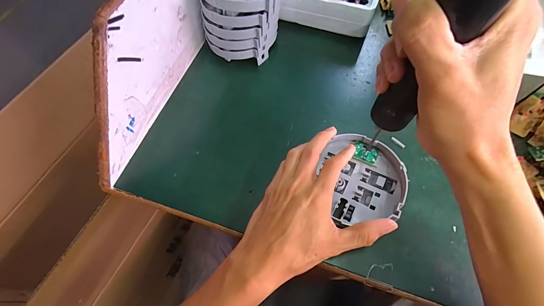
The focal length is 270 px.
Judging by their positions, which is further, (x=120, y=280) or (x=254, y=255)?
(x=120, y=280)

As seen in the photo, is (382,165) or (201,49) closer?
(382,165)

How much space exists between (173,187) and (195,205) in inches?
2.34

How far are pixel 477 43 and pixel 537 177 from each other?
244mm

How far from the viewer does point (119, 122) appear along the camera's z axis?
295 millimetres

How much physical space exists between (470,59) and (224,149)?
0.375 metres

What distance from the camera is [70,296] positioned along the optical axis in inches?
17.16

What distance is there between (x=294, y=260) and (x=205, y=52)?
0.327 meters

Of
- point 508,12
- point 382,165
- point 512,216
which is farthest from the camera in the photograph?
point 382,165

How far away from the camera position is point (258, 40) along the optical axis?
35.5 cm

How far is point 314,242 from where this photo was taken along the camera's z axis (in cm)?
24.1

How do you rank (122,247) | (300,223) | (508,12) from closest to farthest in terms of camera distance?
1. (508,12)
2. (300,223)
3. (122,247)

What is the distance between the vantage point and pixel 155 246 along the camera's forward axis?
2.095 ft

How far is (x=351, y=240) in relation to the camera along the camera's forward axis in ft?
0.812

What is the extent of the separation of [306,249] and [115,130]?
238 mm

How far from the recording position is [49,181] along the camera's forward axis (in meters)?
0.638

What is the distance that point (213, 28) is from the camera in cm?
35.3

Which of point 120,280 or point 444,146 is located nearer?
point 444,146

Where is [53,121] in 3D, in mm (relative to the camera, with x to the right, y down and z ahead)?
(-511, -74, 620)

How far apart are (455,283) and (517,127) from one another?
0.692ft

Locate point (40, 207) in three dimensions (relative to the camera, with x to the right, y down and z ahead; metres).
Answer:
(-0.549, 0.130, 0.628)

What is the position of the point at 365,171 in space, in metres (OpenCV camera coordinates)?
(0.104, 0.021, 0.296)

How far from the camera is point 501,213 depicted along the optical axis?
0.550ft
